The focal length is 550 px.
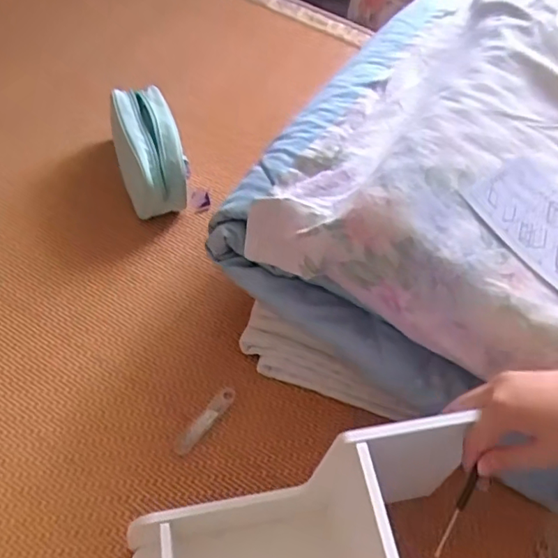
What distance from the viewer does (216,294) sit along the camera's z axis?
67.4cm

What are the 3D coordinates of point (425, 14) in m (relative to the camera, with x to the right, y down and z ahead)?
(0.195, -0.354, 0.734)

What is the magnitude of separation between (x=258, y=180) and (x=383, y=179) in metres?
0.148

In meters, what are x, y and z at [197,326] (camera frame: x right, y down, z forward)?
(-0.097, 0.056, 0.651)

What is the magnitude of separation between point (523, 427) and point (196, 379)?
1.181 feet

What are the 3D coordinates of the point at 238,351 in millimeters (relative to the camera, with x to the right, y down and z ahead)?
(-48, 86, 645)

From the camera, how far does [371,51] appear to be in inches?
27.93

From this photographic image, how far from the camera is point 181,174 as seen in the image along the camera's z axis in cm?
68.4

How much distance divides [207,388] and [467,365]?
0.932 ft

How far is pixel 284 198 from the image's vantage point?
520 mm

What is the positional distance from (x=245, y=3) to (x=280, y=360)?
0.725m

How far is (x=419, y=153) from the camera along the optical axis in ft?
1.596

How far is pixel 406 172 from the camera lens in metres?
0.473

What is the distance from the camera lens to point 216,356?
0.637m

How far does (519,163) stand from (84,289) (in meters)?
0.501

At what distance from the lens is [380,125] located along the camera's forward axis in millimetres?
578

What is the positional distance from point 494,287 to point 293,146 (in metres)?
0.260

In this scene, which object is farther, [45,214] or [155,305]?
[45,214]

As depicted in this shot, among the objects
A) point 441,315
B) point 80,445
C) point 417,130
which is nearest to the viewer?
point 441,315

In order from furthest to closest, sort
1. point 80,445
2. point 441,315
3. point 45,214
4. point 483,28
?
point 45,214 > point 483,28 > point 80,445 > point 441,315

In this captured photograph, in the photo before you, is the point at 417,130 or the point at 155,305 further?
the point at 155,305

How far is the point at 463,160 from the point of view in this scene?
493 mm

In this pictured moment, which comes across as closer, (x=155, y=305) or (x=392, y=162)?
(x=392, y=162)
